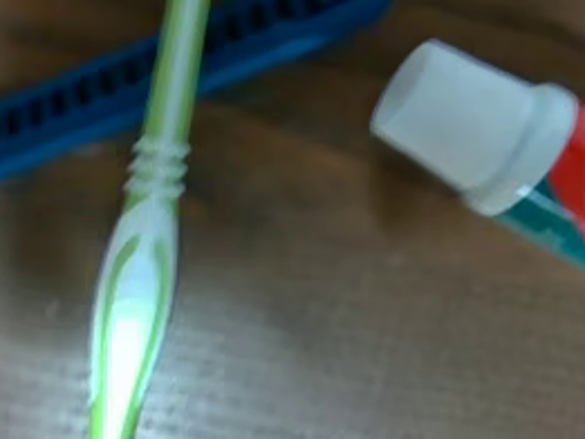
(1) Where along the depth axis is the point at (577, 343), counting from the camera (cm)? Format: JSON
Solution: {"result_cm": 14.3}
(2) Where along the depth axis is the point at (388, 173), counting from the camera (cm)? Format: JSON
Solution: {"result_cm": 13.5}
(3) Where along the depth axis is the point at (400, 428), counting from the camera (cm)? Format: JSON
Solution: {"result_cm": 14.3}
(4) Where along the depth axis is the point at (534, 193), counting from the camera (cm)? Format: JSON
Solution: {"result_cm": 11.6}
(5) Where along the depth axis is the point at (373, 415), counting from the camera (cm)? Format: JSON
Solution: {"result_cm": 14.2}
